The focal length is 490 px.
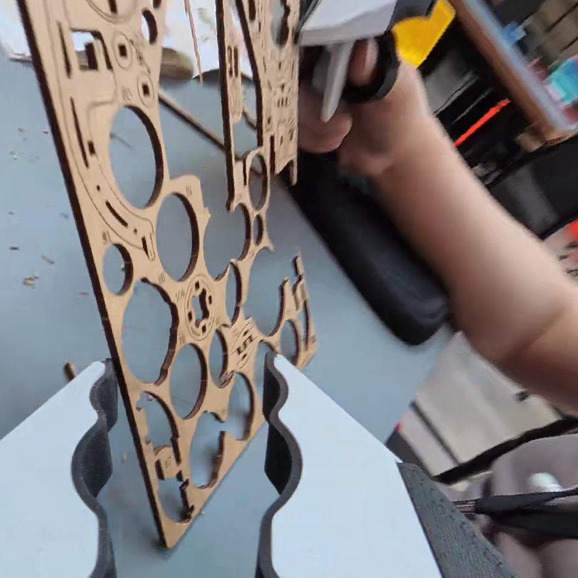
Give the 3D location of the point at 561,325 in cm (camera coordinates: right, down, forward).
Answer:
(21.5, 4.0, 45.6)

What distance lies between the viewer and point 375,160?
15.59 inches

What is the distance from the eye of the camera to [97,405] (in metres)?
0.10

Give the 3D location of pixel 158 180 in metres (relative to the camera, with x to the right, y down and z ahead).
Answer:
(-0.040, -0.030, 0.151)

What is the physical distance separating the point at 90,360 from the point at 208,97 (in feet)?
0.86

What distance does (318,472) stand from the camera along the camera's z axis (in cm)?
8.8

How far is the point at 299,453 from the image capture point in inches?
3.65

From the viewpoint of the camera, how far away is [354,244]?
15.05 inches

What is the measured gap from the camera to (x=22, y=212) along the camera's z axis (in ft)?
0.65

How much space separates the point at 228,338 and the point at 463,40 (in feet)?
6.25

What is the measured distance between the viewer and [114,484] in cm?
15.3

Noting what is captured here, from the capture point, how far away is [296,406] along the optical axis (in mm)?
108

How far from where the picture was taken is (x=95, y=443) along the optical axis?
9.1 centimetres

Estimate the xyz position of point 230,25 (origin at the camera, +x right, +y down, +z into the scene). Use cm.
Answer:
(-2.3, -8.4, 19.0)
